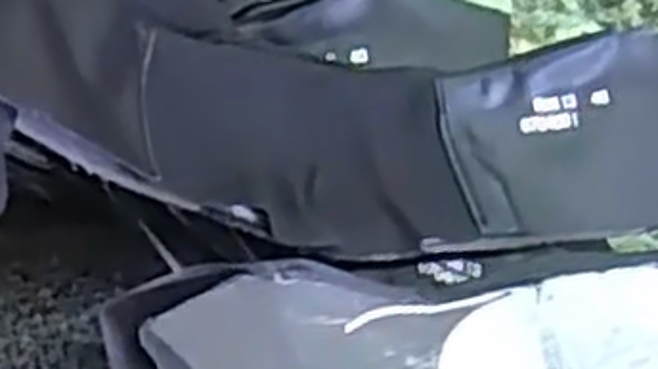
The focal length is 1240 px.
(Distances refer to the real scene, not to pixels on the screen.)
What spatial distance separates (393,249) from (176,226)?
0.075 m

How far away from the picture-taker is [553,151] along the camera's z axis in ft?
1.473

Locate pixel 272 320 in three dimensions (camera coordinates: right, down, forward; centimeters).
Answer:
(-1.7, 4.0, 36.9)

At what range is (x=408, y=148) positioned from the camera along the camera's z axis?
427mm

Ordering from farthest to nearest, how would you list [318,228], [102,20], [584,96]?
[584,96]
[318,228]
[102,20]

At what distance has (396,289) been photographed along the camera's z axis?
397 mm

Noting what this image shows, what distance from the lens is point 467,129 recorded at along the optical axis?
1.445 ft

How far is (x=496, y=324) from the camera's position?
1.326ft

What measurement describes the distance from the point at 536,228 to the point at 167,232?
0.136m

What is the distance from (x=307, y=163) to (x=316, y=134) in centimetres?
1.0

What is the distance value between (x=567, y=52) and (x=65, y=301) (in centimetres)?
19.7

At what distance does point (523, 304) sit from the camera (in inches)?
16.17

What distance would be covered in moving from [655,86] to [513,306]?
10.3 cm

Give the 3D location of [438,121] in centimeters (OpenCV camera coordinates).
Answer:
(3.8, -2.2, 43.6)

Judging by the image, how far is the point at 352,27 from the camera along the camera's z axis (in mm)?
454

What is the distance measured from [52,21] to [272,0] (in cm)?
14.9

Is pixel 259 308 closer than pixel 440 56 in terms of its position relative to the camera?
Yes

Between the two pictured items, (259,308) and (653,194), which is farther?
(653,194)

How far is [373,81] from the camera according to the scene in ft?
1.438

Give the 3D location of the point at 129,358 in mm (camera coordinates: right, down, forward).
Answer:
(-57, 50, 353)

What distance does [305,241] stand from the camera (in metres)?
0.386

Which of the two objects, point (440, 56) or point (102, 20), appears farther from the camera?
point (440, 56)

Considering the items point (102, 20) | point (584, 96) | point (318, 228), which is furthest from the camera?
point (584, 96)
